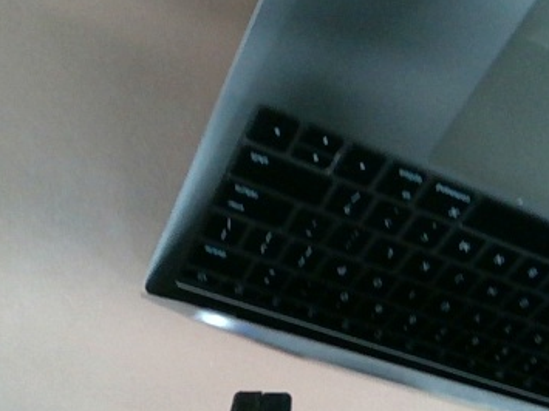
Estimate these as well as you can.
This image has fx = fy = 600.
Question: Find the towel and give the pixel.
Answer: No towel in this image.

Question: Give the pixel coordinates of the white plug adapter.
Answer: Not in the image.

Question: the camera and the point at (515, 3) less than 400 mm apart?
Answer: Yep.

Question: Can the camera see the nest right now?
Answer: Nope.

